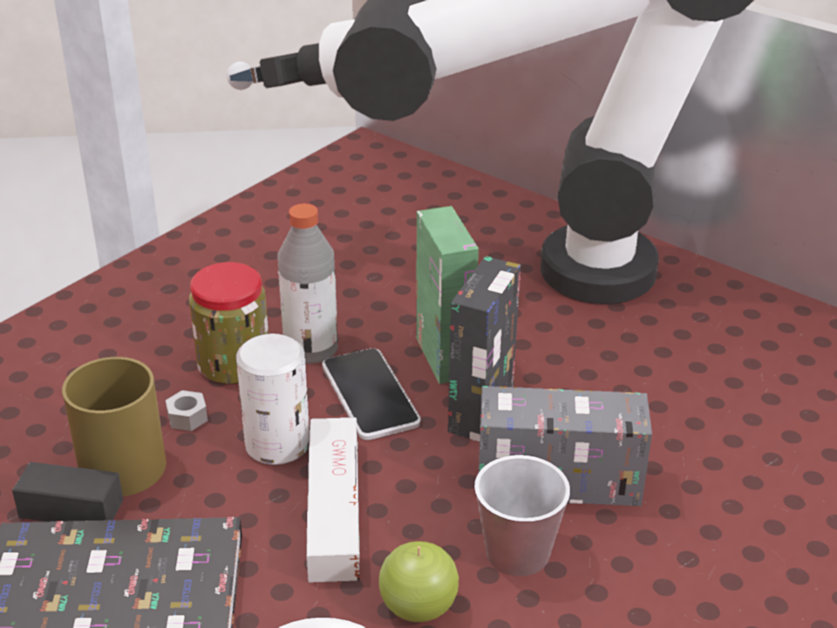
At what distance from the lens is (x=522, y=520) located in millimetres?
1091

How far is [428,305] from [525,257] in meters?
0.262

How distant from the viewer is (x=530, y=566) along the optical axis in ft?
3.742

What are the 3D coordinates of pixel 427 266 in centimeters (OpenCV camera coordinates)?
(1.0, -5.1, 134.3)

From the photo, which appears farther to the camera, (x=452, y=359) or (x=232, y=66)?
(x=232, y=66)

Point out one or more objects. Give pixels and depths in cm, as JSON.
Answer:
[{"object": "can", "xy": [273, 399], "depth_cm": 121.6}, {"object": "box", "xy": [440, 281], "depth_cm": 130.1}]

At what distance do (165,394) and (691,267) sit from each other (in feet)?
2.200

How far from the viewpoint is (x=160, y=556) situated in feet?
3.719

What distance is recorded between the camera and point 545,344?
1.439 meters

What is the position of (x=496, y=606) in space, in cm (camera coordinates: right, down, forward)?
(7.0, 26.2, 111.9)

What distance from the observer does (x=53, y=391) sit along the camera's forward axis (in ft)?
4.481

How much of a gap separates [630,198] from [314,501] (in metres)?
0.522

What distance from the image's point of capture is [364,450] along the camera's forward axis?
1.289 metres

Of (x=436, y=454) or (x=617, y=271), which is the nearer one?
(x=436, y=454)

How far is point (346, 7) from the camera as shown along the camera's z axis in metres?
3.373

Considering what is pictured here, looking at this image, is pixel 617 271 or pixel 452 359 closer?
pixel 452 359

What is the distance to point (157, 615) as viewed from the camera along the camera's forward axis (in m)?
1.077

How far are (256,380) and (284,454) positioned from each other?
98 millimetres
